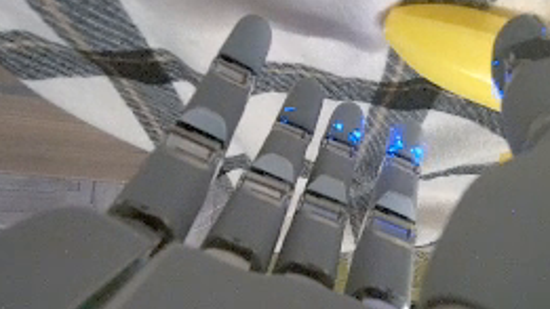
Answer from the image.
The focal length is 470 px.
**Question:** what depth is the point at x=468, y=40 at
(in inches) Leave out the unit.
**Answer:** 7.2

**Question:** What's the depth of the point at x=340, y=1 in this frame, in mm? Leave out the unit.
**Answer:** 195

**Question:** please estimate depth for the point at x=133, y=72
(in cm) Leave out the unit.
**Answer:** 28.3

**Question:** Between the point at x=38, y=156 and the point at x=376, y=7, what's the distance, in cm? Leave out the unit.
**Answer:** 41.2

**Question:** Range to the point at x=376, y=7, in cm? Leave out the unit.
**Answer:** 19.6

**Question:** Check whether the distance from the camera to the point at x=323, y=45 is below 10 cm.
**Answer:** no

